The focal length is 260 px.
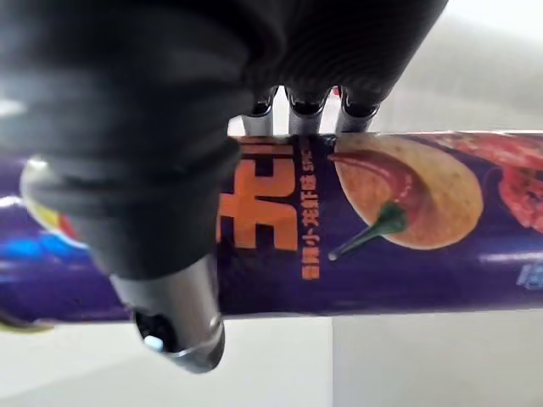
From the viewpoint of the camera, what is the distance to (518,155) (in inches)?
3.71

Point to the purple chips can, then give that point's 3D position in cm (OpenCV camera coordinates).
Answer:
[382, 220], at (3.9, 0.2, 8.6)

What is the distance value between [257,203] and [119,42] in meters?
0.059

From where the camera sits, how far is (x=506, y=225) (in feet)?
0.280

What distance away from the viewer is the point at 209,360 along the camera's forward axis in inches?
3.34

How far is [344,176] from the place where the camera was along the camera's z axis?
0.091 meters

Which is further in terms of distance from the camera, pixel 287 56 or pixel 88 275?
pixel 88 275

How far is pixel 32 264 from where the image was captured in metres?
0.086

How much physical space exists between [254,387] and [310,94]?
1.574ft

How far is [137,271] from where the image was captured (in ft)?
0.193

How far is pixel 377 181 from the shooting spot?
0.296 feet

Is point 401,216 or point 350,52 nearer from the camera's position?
point 350,52

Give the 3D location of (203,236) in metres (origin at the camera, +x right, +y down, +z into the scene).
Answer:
(-0.015, 0.005, 0.061)

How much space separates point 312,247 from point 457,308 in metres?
0.058

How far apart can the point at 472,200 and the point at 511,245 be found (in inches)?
0.74

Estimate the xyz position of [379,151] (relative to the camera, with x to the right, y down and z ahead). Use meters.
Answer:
(0.043, -0.023, 0.096)

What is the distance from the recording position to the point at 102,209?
0.048 m

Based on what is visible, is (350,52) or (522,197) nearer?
(350,52)
